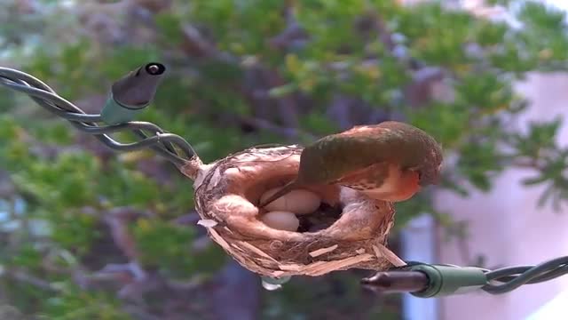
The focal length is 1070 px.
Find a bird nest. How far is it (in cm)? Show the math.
Pixel: (280, 247)
Endpoints: (182, 171), (402, 261)
Size in the image = √((402 - 182)² + (261 - 171)²) = 238 px
Physical size ≈ 4.6 cm
Depth = focal length × physical size / size in the image = 1070 × 4.6 / 238 = 20.7 cm
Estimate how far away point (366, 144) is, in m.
0.21
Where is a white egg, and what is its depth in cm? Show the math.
Pixel: (294, 201)
Endpoints: (261, 200), (320, 203)
Size in the image = √((320 - 261)² + (203 - 200)²) = 59 px
Physical size ≈ 1.2 cm
Depth = focal length × physical size / size in the image = 1070 × 1.2 / 59 = 21.8 cm
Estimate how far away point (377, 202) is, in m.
0.21
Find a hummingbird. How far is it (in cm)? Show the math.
Pixel: (371, 162)
Endpoints: (259, 204), (442, 156)
Size in the image = √((442 - 259)² + (204 - 156)²) = 189 px
Physical size ≈ 3.7 cm
Depth = focal length × physical size / size in the image = 1070 × 3.7 / 189 = 20.9 cm
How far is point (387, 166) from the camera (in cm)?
21.2
